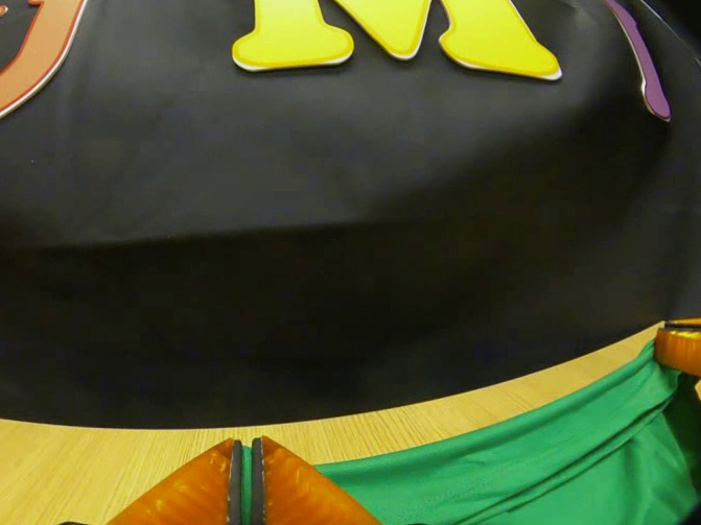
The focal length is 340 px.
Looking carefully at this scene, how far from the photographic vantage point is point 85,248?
0.239 metres

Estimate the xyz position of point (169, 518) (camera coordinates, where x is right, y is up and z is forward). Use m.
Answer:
(-0.043, -0.081, 0.056)

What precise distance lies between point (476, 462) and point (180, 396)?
0.296m

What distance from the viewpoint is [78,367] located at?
25.4 centimetres

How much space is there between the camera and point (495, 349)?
0.395 m

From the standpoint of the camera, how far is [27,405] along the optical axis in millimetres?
224

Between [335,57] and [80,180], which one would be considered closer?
[80,180]

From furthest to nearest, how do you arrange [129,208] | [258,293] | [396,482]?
[258,293] → [129,208] → [396,482]

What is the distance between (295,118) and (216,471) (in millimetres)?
303

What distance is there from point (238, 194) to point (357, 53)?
217 mm

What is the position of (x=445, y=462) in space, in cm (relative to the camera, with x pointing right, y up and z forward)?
(8.3, -16.2, 20.2)

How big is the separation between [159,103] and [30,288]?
0.261 meters

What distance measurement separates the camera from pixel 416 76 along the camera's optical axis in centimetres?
30.7

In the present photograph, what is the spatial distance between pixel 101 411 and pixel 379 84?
50.2cm

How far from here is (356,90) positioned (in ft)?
0.953

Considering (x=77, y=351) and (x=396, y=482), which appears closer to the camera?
(x=396, y=482)

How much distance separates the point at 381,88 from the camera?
0.973ft

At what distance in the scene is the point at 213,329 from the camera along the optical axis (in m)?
0.300

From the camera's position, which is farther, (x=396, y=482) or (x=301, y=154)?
(x=301, y=154)

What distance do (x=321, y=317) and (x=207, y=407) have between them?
0.541ft

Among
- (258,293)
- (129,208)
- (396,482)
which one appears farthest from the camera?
(258,293)

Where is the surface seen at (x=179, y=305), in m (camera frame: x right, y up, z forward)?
(-0.162, -0.046, 0.285)

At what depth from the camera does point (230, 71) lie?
26.2cm
